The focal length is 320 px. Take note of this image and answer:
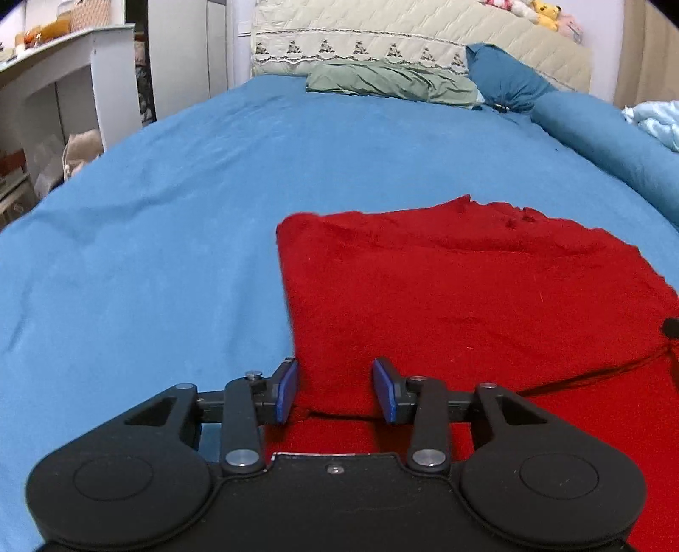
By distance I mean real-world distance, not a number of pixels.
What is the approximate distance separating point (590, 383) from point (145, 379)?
249mm

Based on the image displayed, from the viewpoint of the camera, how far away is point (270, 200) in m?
0.275

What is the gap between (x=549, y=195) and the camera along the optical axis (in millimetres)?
366

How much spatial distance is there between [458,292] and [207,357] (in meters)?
0.147

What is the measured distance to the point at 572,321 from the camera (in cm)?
17.3

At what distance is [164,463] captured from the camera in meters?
0.053

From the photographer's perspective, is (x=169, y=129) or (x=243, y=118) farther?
(x=243, y=118)

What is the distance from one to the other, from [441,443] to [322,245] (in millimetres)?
158

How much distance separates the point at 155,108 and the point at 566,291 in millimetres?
1184

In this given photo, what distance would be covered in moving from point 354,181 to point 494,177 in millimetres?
217

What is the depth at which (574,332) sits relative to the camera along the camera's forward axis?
16.5cm

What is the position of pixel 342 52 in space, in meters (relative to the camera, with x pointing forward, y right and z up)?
(1.138, 0.024, 1.121)

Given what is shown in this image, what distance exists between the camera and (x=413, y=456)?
62 mm

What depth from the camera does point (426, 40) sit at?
1.060 metres

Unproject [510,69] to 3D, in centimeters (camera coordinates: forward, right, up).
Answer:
(98.3, 77.3, 101.9)

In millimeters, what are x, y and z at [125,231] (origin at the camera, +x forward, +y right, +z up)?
(232, -188, 58)

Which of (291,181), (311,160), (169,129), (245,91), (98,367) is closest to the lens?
(98,367)

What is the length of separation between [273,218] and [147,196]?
0.153 metres

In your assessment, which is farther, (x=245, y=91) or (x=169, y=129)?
(x=245, y=91)

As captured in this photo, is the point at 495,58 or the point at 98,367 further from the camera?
the point at 495,58

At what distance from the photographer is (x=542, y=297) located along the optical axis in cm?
19.1

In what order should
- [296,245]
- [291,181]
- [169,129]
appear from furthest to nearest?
[169,129], [291,181], [296,245]

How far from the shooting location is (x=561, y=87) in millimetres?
1050
